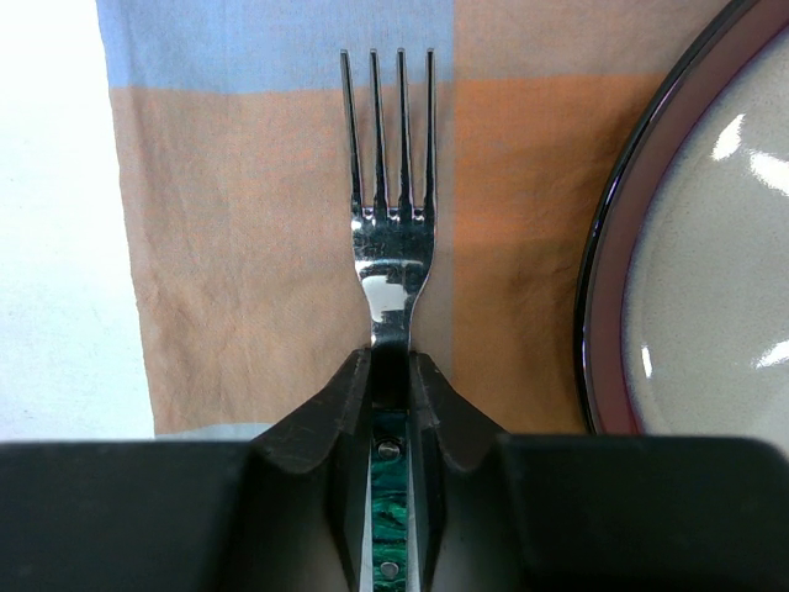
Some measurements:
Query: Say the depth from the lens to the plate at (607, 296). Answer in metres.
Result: 0.131 m
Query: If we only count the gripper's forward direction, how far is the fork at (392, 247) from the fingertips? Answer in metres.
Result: 0.013 m
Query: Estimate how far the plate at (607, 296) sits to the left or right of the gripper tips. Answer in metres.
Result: right: 0.059 m
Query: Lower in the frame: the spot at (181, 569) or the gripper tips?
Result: the spot at (181, 569)
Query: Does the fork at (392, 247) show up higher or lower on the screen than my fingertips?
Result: higher
